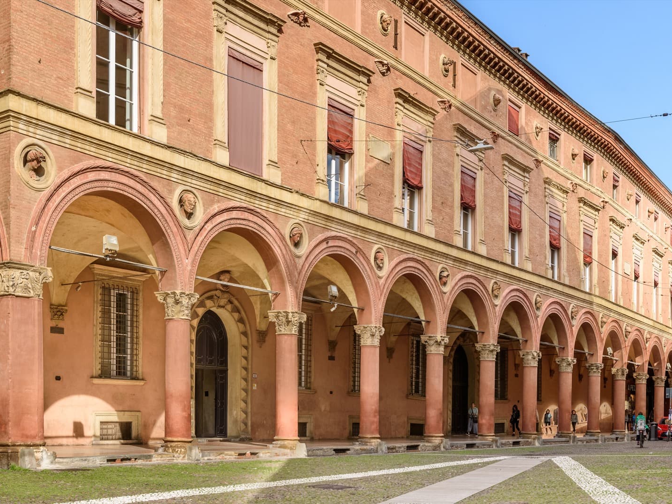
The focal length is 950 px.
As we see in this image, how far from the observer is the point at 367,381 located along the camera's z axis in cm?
2372

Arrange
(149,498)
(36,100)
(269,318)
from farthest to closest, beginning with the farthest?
(269,318), (36,100), (149,498)

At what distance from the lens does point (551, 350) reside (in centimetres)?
3999

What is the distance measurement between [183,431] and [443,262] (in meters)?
11.8

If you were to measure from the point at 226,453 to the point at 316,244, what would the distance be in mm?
5409

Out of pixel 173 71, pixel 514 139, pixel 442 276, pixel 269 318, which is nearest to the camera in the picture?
pixel 173 71

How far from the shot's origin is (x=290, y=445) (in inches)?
815

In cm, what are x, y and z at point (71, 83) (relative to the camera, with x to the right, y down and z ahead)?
(-450, -287, 1610)

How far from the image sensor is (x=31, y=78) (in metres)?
15.4

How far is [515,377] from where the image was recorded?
38951mm

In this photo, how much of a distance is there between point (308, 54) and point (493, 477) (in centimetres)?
1146

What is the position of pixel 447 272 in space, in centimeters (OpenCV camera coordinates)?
(322, 58, 2755)

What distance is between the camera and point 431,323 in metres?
26.8

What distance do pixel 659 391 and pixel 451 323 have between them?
19.2 metres

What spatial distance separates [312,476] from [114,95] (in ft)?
25.5

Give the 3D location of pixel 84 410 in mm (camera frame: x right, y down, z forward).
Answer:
(-5372, 3395, 20265)

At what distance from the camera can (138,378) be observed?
21614 millimetres

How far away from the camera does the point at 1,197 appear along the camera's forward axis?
1478cm

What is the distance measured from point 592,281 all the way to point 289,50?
73.2 ft

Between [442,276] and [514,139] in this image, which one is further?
[514,139]

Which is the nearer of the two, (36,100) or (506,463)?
(36,100)

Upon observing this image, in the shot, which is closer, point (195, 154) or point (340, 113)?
point (195, 154)

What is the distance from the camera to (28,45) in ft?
50.5
